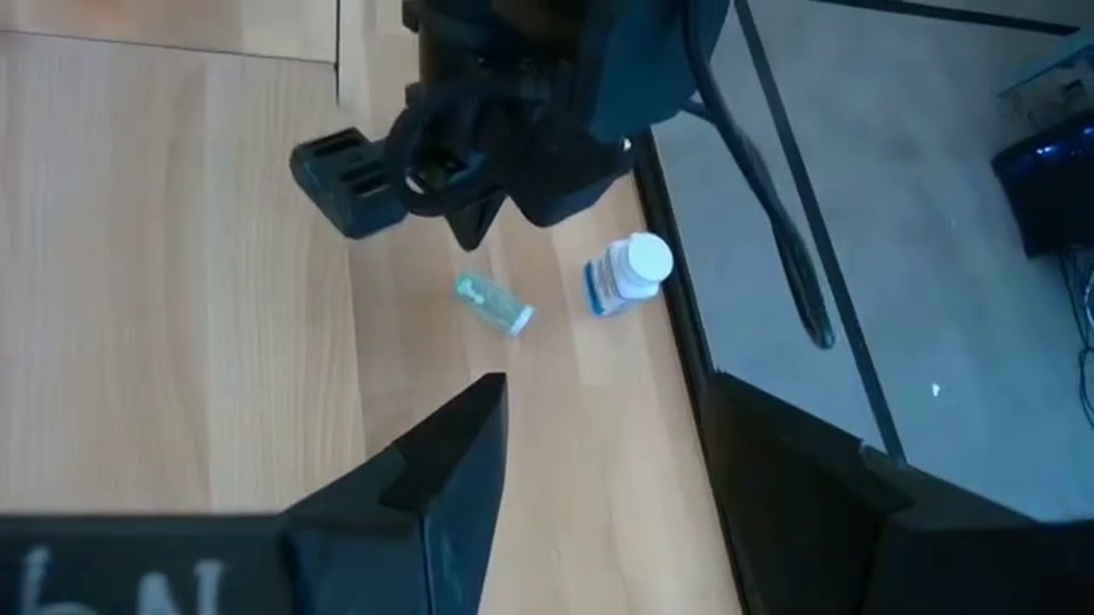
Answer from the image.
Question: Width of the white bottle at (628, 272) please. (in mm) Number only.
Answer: 50

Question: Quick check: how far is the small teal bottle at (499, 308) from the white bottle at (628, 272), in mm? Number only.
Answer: 106

